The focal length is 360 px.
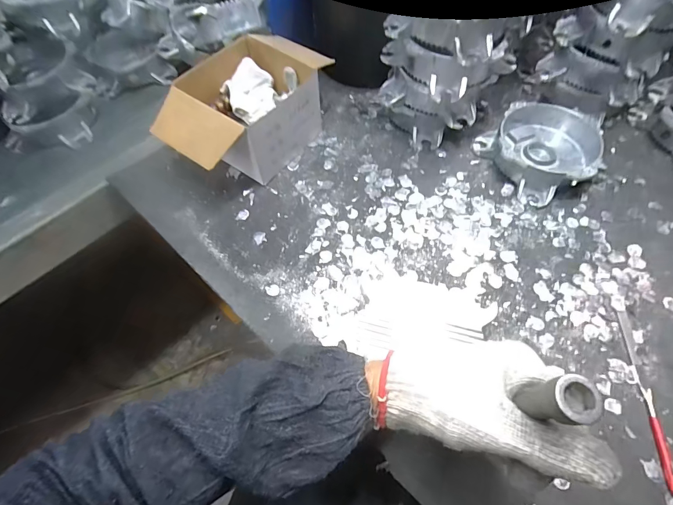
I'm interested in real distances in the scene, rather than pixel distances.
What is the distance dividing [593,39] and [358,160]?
34.2cm

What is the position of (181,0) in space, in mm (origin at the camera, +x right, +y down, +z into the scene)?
(-266, -429, 622)

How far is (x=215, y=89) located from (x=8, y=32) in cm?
35.4

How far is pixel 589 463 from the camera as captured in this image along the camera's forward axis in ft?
0.656

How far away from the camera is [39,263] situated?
543 mm

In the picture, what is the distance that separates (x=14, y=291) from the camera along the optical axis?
54.5 centimetres

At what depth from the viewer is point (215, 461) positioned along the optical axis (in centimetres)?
22.9

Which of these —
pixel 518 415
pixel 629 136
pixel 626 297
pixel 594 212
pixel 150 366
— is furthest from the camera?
pixel 150 366

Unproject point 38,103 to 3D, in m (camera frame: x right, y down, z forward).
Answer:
(-0.459, -0.229, 0.561)

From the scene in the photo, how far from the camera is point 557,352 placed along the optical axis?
37.6cm

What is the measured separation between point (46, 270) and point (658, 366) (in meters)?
0.798

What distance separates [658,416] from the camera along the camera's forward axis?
0.342 meters

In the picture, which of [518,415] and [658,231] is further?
[658,231]

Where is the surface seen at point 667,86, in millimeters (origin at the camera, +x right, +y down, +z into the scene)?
(460, -230, 506)

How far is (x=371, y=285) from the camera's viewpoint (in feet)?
1.365

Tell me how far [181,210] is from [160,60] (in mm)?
330

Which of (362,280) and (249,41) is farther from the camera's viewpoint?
(249,41)

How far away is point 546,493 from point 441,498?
9.1 cm

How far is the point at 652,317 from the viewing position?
39.0 cm

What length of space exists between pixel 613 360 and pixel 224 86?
1.895 feet

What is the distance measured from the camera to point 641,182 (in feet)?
1.593

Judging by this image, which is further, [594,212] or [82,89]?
[82,89]

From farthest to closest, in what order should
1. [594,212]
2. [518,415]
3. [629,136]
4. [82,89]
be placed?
[82,89]
[629,136]
[594,212]
[518,415]
